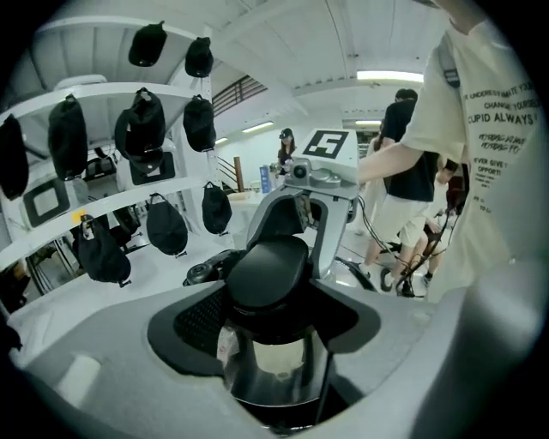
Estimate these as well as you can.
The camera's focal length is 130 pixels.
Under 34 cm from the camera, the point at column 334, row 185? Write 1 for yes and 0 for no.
1
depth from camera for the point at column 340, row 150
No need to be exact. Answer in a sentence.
The z-distance from the camera to the point at column 340, row 150 is 13 cm.
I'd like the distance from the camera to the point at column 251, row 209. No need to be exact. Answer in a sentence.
In camera coordinates, the point at column 251, row 209 has a depth of 111 cm.
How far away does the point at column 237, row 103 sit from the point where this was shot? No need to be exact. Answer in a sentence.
In camera coordinates, the point at column 237, row 103 has a depth of 308 cm.
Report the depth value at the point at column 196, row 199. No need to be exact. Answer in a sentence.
The depth of the point at column 196, row 199 is 93 cm.
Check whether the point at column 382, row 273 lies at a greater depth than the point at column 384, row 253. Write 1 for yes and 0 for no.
0
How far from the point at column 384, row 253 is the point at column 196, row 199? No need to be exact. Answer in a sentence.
Taking depth into account, the point at column 196, row 199 and the point at column 384, row 253 are 212 cm apart.
